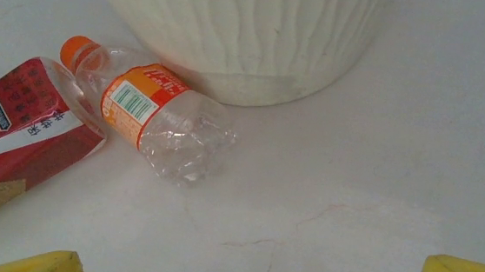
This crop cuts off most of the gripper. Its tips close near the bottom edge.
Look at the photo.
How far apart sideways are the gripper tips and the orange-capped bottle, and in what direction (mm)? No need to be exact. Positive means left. +60
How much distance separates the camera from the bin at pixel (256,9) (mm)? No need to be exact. 156
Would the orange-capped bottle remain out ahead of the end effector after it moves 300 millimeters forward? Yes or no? No
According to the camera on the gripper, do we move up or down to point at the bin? up
